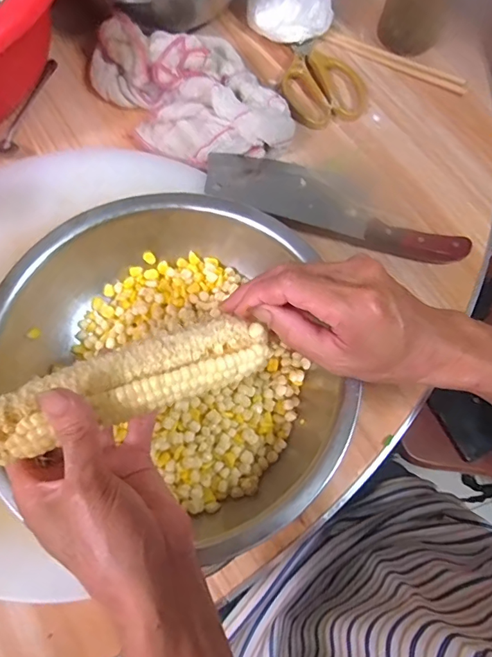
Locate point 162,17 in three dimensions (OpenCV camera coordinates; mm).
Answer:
(-99, -366, 550)

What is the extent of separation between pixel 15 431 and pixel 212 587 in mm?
225

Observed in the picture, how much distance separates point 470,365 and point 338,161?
0.32 metres

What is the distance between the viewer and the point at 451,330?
0.32 m

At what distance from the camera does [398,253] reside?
497 mm

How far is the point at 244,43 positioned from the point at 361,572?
62.5 cm

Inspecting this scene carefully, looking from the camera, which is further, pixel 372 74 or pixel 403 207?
pixel 372 74

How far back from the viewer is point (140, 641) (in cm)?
24.4

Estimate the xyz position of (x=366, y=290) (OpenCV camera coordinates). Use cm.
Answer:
(6.9, -2.2, 26.8)

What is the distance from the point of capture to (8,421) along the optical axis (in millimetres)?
268

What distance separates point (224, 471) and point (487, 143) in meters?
0.49

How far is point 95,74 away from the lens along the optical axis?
1.815 ft

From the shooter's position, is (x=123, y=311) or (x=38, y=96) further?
(x=38, y=96)

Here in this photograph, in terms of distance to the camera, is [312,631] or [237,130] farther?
[237,130]

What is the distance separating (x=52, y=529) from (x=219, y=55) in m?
0.52

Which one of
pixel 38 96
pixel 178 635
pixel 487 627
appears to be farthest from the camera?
pixel 38 96

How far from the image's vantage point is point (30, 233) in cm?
46.9

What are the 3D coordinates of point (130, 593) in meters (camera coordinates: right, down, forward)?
(-0.059, 0.137, 0.241)

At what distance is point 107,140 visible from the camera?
1.781 feet

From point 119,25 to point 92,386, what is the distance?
1.494ft

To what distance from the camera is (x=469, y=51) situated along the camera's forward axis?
0.60m

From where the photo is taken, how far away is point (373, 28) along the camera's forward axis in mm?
624

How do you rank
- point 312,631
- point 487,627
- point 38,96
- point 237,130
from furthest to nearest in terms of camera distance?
point 38,96, point 237,130, point 312,631, point 487,627
